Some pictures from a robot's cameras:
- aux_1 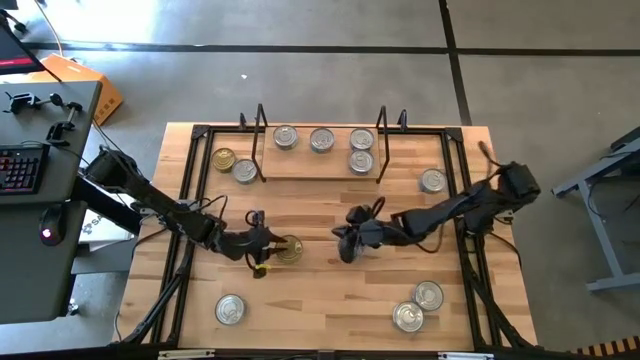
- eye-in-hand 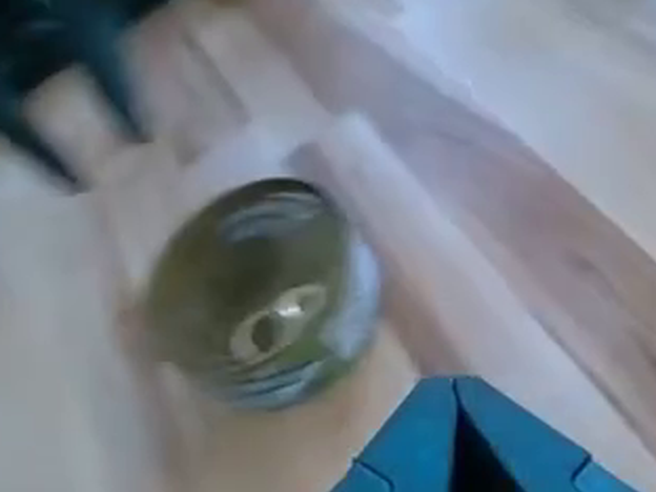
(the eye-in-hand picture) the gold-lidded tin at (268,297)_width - 3.2 inches
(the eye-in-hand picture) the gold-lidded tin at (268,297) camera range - 10.7 inches
